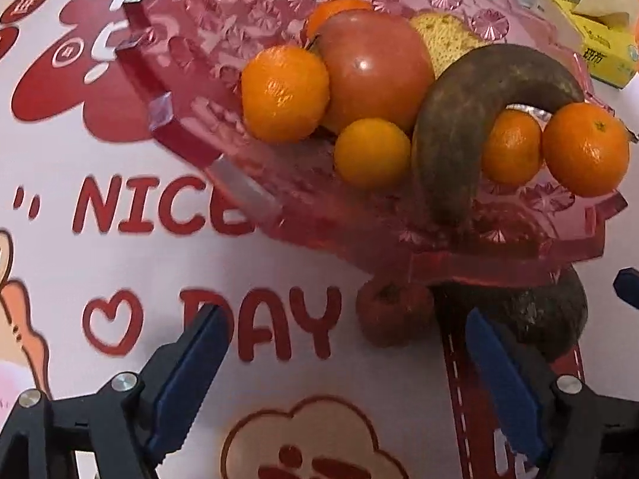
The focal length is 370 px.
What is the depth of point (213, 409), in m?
0.124
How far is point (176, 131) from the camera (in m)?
0.096
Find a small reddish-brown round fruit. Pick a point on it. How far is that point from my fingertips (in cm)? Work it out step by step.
Where the fingertips would meet: pixel (343, 308), depth ≈ 13.1 cm
Small reddish-brown round fruit: pixel (397, 313), depth ≈ 13.5 cm
Ahead = object depth − fingertip depth = 13.5 − 13.1 = 0.4 cm
Right of the fingertips ≈ 2.1 cm
Down from the fingertips ≈ 0.3 cm
Distance = √(ahead² + right² + down²) = √(0.4² + 2.1² + 0.3²) = 2.2 cm
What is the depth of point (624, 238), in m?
0.235
